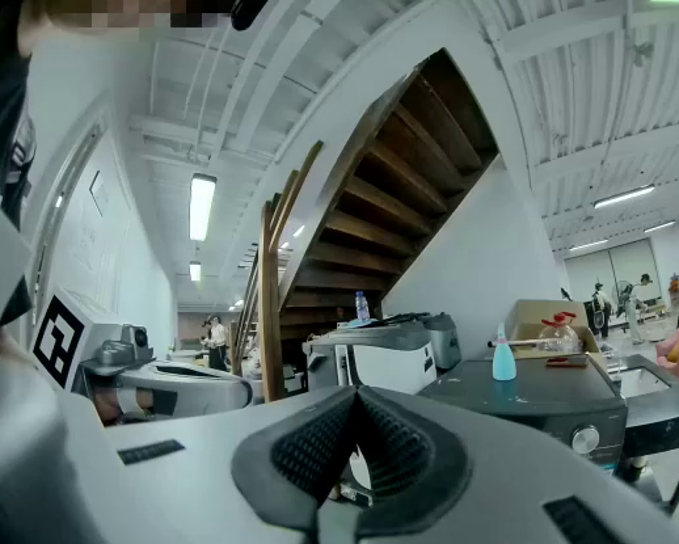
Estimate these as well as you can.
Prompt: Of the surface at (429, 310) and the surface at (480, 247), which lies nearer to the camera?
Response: the surface at (480, 247)

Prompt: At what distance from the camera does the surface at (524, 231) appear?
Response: 1.35 m

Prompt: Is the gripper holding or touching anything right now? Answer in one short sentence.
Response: The gripper doesn't appear to be holding anything.

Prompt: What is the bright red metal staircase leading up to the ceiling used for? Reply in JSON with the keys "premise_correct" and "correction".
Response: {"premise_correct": false, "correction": "The staircase is dark brown wood, not bright red metal; it would be used for going between floors."}

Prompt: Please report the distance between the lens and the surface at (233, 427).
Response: 0.05 m

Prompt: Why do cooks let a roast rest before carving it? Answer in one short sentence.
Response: Resting helps the meat keep more of its juices when it is cut.

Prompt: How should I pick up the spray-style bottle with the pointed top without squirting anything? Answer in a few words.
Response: Grip it gently, keeping it upright.

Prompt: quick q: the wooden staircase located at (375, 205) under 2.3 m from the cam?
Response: yes

